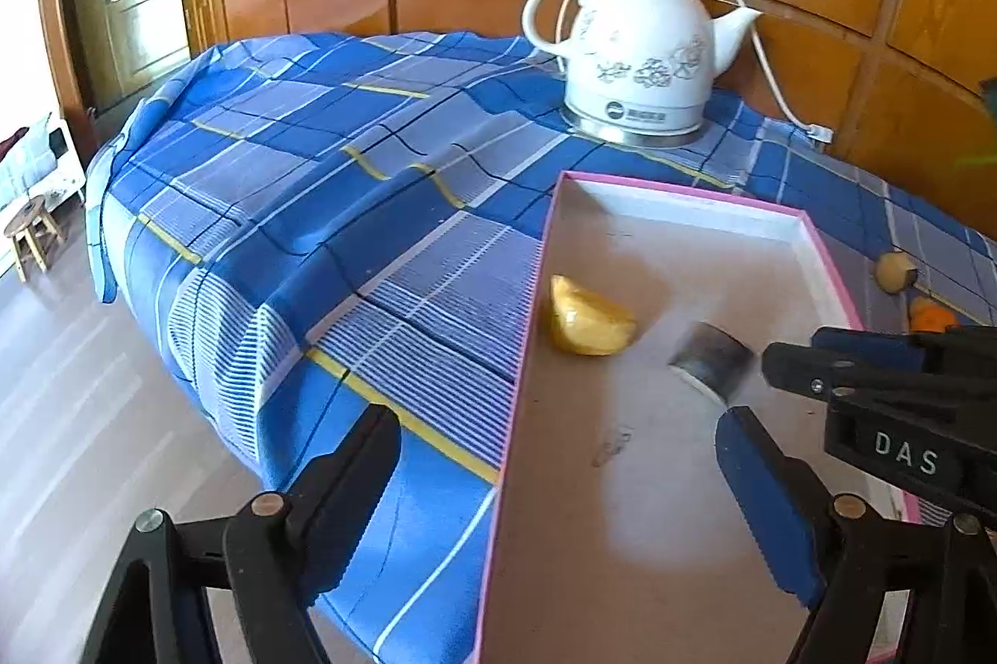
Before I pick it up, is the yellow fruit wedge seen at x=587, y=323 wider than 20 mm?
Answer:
Yes.
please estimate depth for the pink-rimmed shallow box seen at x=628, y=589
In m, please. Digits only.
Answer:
0.151
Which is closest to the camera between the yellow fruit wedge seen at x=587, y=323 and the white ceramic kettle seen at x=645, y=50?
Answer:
yellow fruit wedge
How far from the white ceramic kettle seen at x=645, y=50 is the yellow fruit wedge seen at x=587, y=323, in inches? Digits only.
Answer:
10.9
